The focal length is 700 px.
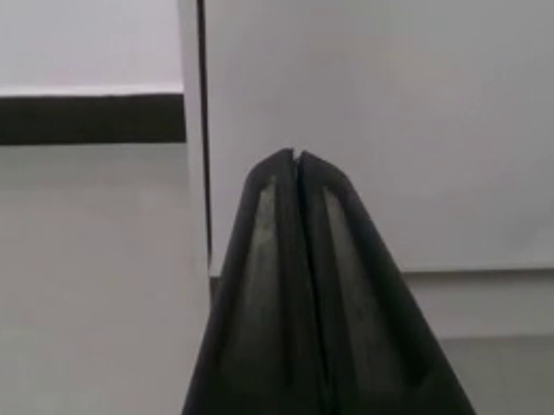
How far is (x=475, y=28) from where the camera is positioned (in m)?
0.379

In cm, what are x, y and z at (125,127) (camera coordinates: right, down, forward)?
(-17.2, -9.0, 77.2)

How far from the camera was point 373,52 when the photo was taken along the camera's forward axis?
0.386 metres

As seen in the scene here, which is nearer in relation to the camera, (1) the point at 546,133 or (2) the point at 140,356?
(1) the point at 546,133

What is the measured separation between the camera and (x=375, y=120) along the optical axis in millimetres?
429

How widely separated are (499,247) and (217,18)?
1.027 feet

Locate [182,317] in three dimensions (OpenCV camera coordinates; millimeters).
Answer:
(-94, 108, 680)

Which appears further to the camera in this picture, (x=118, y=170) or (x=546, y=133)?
(x=118, y=170)

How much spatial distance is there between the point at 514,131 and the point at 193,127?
202mm

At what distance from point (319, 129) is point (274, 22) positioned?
0.086m

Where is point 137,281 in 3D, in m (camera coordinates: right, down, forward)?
(-0.142, 0.075, 0.696)

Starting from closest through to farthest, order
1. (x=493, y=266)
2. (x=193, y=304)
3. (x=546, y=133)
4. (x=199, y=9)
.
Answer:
(x=199, y=9) < (x=546, y=133) < (x=493, y=266) < (x=193, y=304)

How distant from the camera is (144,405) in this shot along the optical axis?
0.628 m

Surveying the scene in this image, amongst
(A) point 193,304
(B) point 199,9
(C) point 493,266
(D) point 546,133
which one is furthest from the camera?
(A) point 193,304

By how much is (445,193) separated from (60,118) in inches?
17.79

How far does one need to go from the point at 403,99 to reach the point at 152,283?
1.219 feet

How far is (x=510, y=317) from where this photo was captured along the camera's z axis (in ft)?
2.269

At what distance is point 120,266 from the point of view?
0.704m

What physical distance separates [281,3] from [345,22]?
3.7 centimetres

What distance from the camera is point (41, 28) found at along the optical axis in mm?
682

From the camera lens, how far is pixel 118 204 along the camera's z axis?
744mm

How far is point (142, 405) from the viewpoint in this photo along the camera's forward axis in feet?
2.059

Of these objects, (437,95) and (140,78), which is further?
(140,78)
